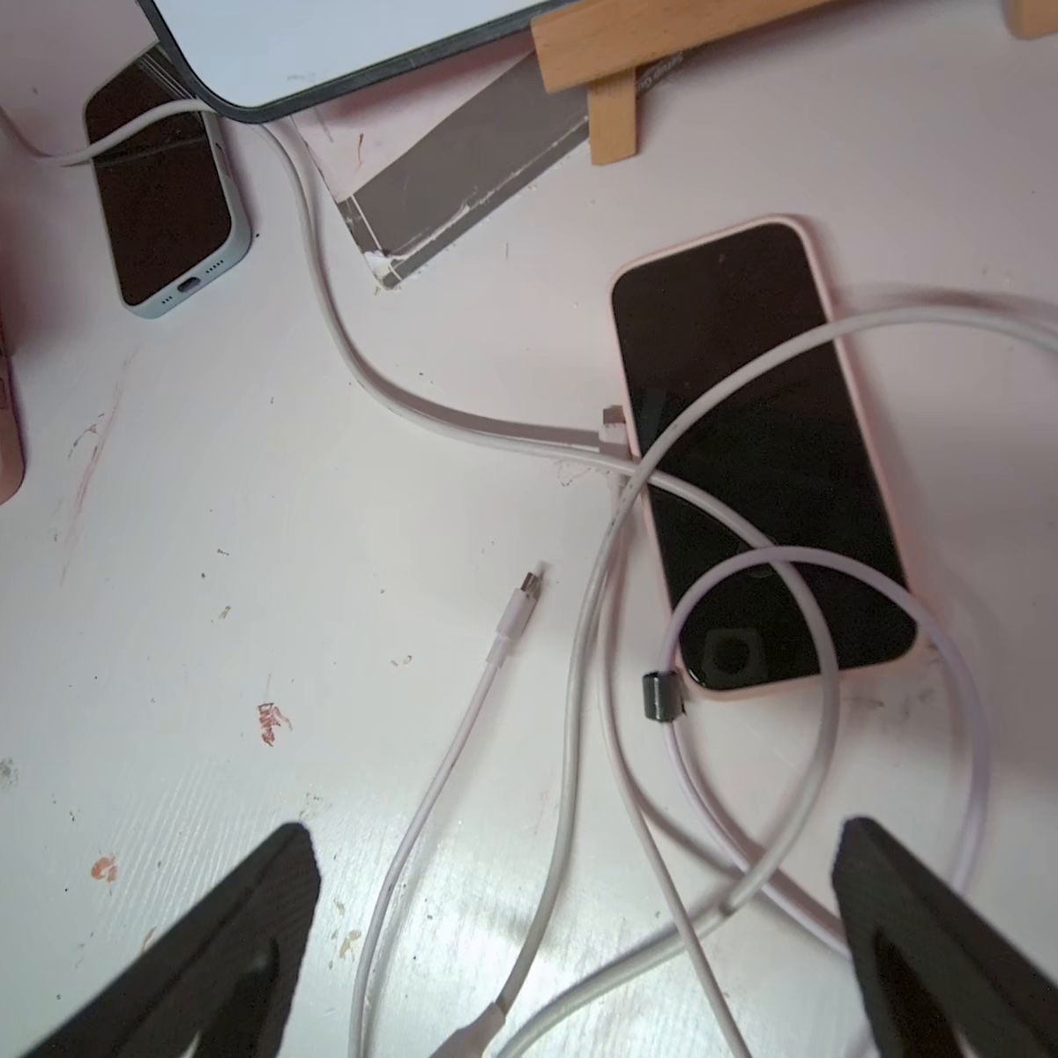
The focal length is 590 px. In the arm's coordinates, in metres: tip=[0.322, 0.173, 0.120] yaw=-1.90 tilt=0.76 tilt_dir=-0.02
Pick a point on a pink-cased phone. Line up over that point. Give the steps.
Pink-cased phone: pixel (915, 651)
Where the gripper would land: (661, 770)
Offset right in the picture ≈ 0.078 m
Offset up in the picture ≈ 0.035 m
Picture right, in the arm's axes = (cos(yaw), sin(yaw)) = (cos(-1.90), sin(-1.90)) = (-0.323, -0.946)
Picture up, in the arm's axes = (-sin(yaw), cos(yaw)) = (0.946, -0.323)
Move = offset right × picture right + offset up × picture up = 0.078 × (-0.323, -0.946) + 0.035 × (0.946, -0.323) = (0.008, -0.085) m
New position = tip + move = (0.322, 0.173) + (0.008, -0.085) = (0.330, 0.088) m
Length of the move = √(0.008² + (-0.085)²) = 0.085 m
Lined up to begin with (within 0.02 m)? 0.085 ≥ 0.02, so no
